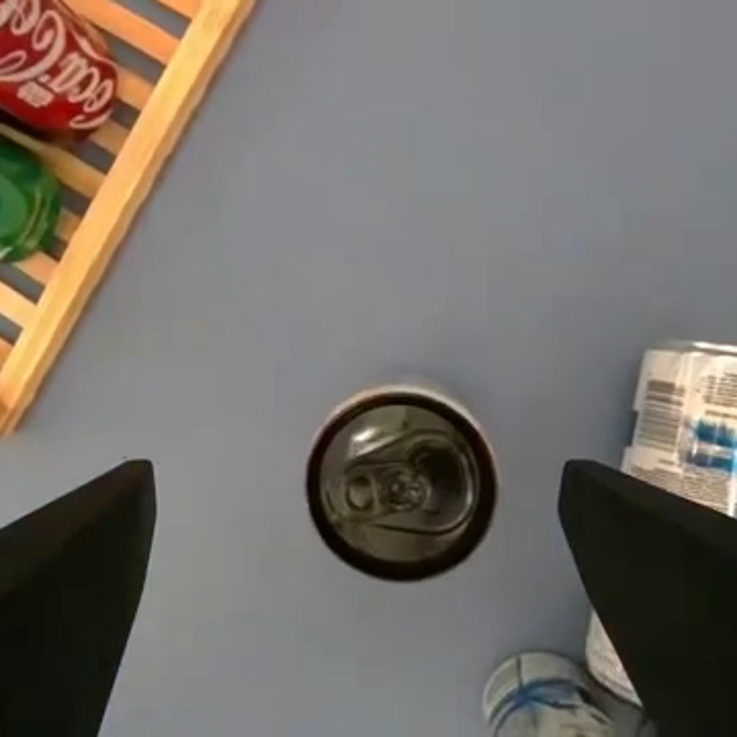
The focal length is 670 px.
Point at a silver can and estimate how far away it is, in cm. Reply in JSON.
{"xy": [539, 695], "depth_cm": 29.0}
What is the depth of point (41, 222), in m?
0.339
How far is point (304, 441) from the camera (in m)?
0.348
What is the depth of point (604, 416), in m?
0.323
